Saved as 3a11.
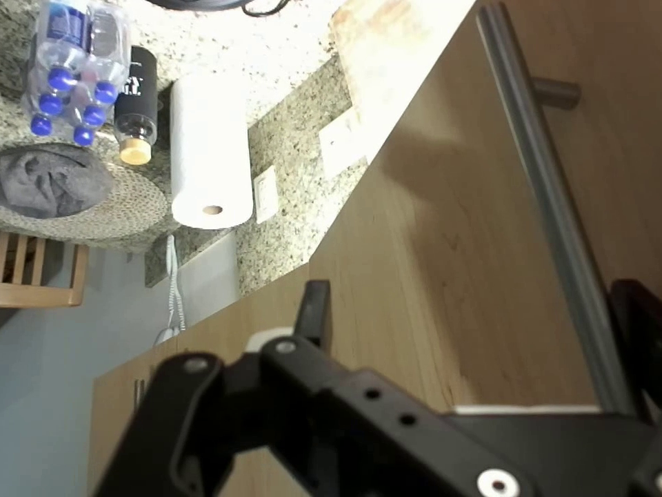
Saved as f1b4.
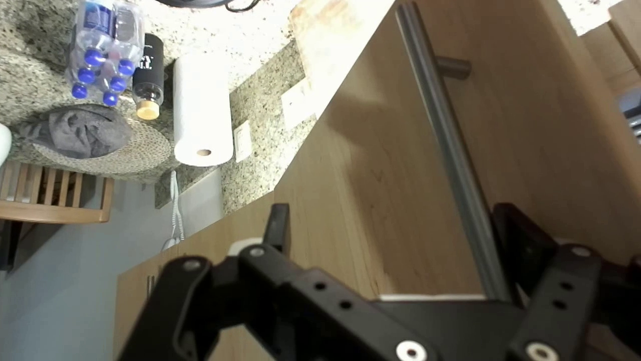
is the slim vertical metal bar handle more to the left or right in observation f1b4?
Right.
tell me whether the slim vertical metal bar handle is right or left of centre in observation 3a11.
Right.
